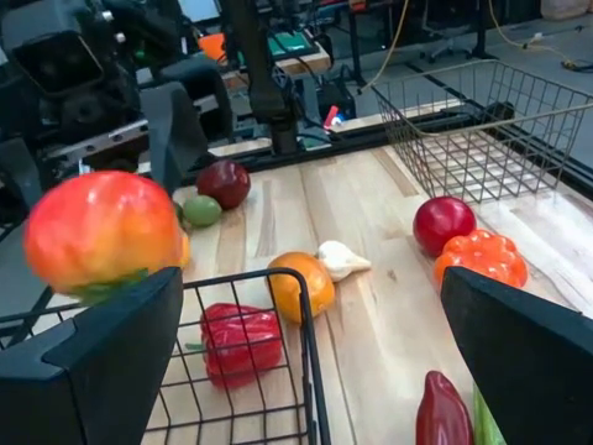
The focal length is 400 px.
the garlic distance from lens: 44.5cm
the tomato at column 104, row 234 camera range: 18.3cm
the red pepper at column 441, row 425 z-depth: 26.9cm
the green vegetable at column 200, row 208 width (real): 5.8cm
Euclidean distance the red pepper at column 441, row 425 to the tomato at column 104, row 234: 24.6cm
